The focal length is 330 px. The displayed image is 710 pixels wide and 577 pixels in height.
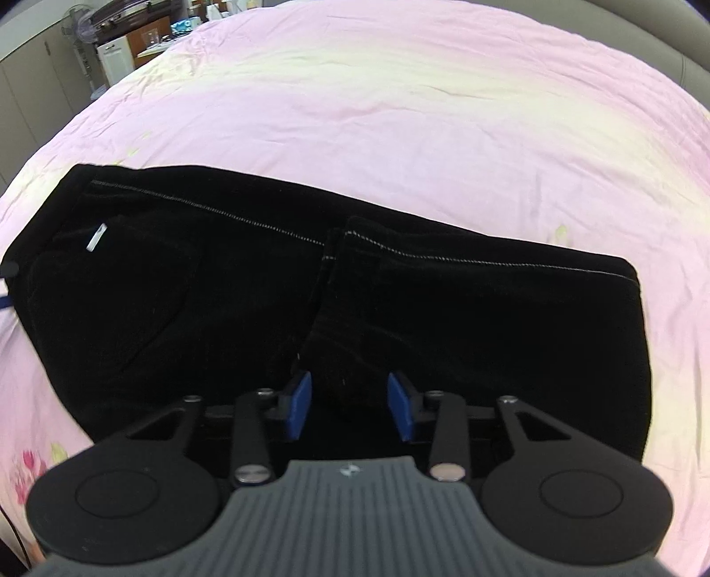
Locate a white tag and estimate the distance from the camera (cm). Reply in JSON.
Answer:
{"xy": [96, 238], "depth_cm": 25.5}

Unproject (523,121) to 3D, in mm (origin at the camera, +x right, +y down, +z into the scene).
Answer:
(239, -249, 376)

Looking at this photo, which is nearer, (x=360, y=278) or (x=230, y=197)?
(x=360, y=278)

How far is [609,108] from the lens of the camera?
393 millimetres

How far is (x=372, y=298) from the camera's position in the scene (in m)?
0.210

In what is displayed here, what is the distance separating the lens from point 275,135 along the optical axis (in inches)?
15.03

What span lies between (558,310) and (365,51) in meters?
0.583

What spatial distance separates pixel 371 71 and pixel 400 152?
10.17 inches

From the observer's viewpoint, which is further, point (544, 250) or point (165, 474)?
point (544, 250)

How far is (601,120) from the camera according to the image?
0.378m

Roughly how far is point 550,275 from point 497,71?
0.465 meters

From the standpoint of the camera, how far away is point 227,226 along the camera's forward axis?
256mm

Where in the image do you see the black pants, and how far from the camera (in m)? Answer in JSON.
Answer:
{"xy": [266, 302], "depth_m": 0.223}

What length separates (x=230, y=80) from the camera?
1.681 ft

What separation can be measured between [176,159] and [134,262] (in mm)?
204

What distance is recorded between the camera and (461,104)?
15.96 inches

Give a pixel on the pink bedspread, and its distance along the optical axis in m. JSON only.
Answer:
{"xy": [400, 111], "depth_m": 0.402}

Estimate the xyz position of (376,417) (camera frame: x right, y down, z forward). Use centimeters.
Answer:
(1.2, 6.2, 16.6)

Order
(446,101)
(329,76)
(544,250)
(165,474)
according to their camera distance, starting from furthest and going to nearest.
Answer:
1. (329,76)
2. (446,101)
3. (544,250)
4. (165,474)

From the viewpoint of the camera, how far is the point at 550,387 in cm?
18.9
